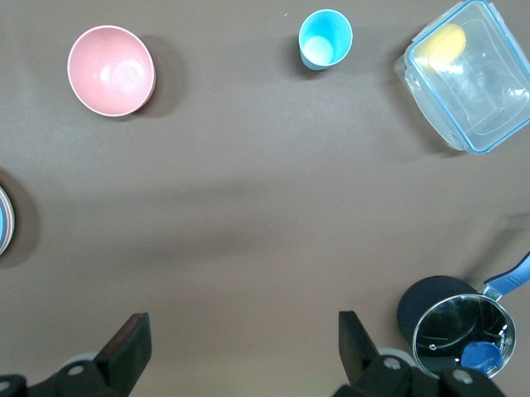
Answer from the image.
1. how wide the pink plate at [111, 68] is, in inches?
about 5.1 in
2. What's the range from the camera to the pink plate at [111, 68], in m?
about 0.533 m
